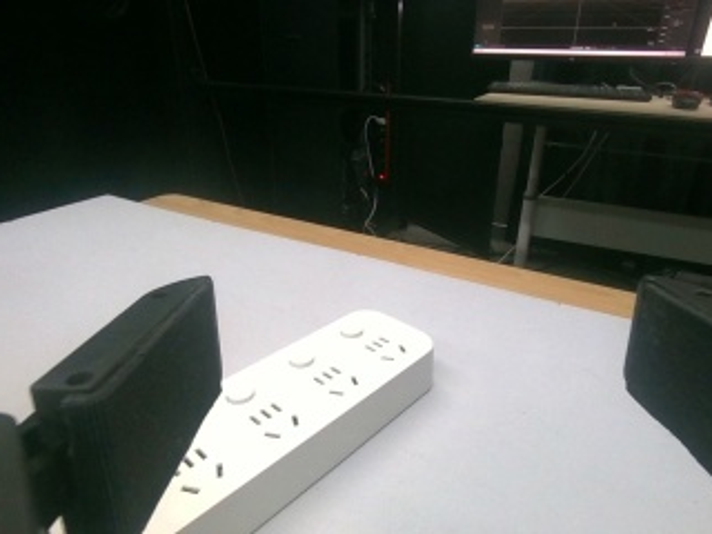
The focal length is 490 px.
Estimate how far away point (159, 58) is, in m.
1.336
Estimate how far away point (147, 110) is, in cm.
133.7
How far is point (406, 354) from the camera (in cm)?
29.3
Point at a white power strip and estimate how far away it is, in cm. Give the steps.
Pixel: (310, 401)
Opposite edges: (239, 371), (320, 474)
Span in the image = √((320 - 239)² + (474 - 371)²) = 131 px
Actual span ≈ 7.3 cm
Depth = focal length · actual span / span in the image = 490 · 7.3 / 131 = 27.3 cm
